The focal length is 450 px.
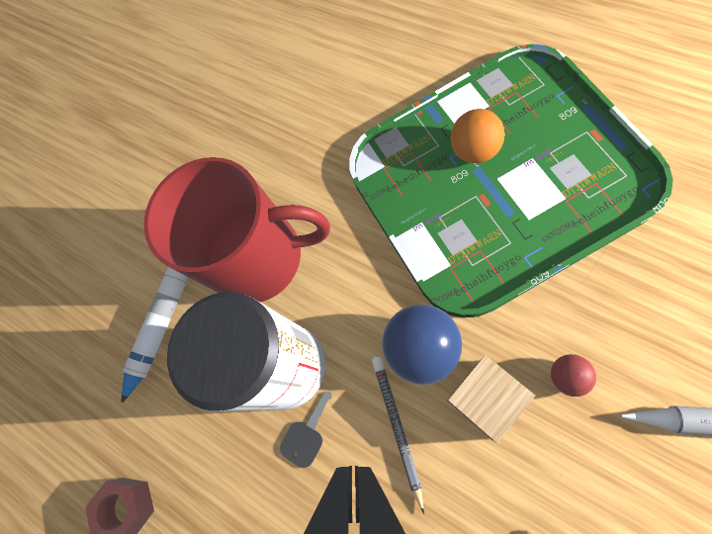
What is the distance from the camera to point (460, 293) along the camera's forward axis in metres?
0.353

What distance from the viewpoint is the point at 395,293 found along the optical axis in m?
0.365

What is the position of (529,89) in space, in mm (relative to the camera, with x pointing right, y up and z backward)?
(153, 157, -396)

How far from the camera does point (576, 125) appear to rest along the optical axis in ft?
1.243

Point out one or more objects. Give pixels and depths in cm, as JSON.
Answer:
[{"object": "block", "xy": [490, 399], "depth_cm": 29.3}, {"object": "can", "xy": [242, 356], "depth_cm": 24.3}, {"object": "pencil", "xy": [398, 430], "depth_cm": 32.7}, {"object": "nut", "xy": [107, 503], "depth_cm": 34.3}, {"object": "ball", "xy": [421, 344], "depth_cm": 29.4}, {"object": "key", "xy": [305, 438], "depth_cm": 34.0}]

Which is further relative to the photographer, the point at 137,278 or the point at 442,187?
the point at 137,278

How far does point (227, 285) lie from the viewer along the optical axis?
1.072ft

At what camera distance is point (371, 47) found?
1.448 feet

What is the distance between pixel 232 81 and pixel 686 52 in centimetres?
41.6

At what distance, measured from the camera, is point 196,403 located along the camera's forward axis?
0.793 ft

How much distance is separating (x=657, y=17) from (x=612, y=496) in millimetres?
401

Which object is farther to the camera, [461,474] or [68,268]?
[68,268]

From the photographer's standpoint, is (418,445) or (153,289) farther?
(153,289)

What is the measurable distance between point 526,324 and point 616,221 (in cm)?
10.9

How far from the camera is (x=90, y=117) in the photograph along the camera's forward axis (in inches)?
18.69

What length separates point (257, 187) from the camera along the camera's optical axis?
304mm

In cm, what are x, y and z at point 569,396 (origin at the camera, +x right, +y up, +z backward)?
(15.3, -9.3, -32.2)

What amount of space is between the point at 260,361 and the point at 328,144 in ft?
0.794
